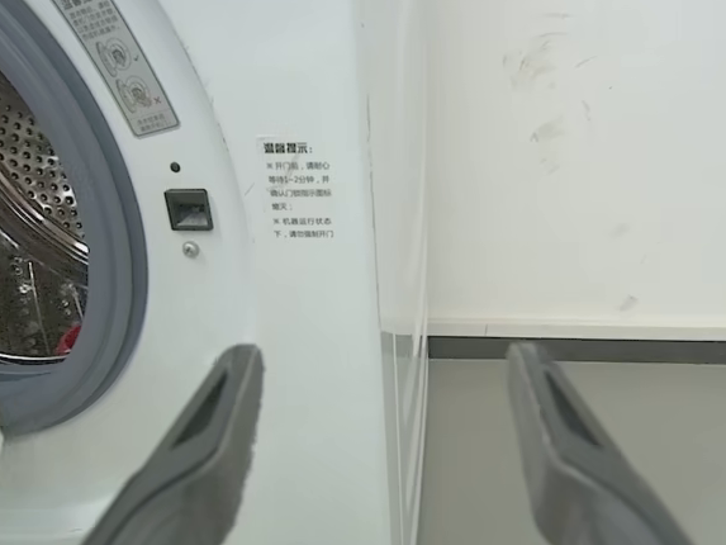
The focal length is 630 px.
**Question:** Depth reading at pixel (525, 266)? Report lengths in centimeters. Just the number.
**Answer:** 94.2

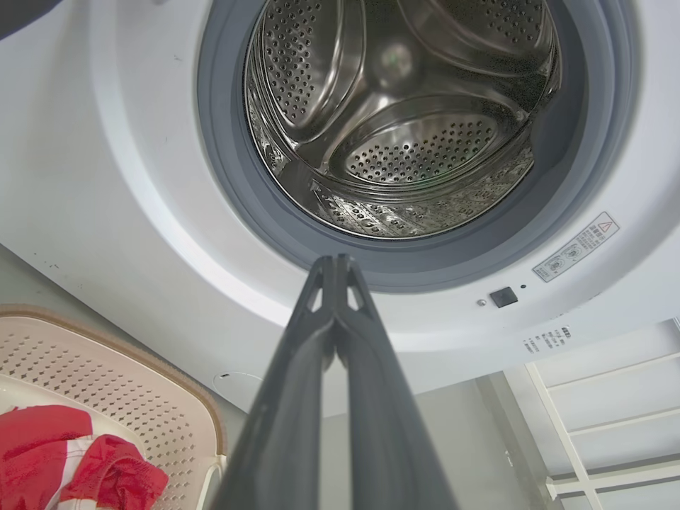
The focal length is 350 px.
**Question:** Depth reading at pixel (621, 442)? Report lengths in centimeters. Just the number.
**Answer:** 182.3

